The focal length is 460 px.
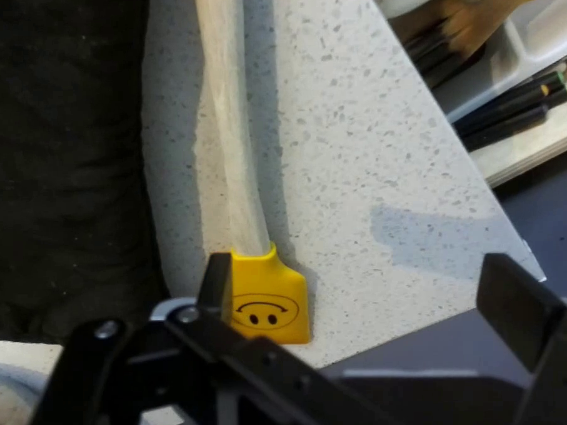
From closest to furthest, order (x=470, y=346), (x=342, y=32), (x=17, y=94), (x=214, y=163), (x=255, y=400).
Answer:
1. (x=255, y=400)
2. (x=17, y=94)
3. (x=342, y=32)
4. (x=214, y=163)
5. (x=470, y=346)

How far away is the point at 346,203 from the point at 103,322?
0.569 feet

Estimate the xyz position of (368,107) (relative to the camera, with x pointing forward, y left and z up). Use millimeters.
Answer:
(222, -41, 50)

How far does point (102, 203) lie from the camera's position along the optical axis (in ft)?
0.673

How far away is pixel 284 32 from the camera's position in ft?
0.656

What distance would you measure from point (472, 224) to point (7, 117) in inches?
9.48

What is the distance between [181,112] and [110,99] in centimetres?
4.9

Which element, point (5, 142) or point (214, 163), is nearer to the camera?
point (5, 142)

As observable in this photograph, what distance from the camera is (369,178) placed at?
24.8cm

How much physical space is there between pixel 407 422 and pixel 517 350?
7.0cm

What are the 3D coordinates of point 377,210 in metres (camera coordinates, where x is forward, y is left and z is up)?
(0.261, -0.053, 0.001)

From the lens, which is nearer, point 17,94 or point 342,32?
point 17,94

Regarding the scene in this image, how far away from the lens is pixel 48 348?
349 mm

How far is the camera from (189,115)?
22.4cm

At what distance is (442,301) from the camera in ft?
1.019

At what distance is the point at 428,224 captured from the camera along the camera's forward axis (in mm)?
268

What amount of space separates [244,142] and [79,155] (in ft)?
0.234

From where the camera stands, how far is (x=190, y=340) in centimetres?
10.4

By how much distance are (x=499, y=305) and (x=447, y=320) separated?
18.5 centimetres

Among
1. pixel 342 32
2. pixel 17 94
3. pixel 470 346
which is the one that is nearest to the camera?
pixel 17 94

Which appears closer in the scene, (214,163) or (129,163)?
(129,163)

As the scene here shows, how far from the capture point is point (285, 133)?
230 mm

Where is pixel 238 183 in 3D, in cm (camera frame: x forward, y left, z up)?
(22.4, 2.2, 1.4)
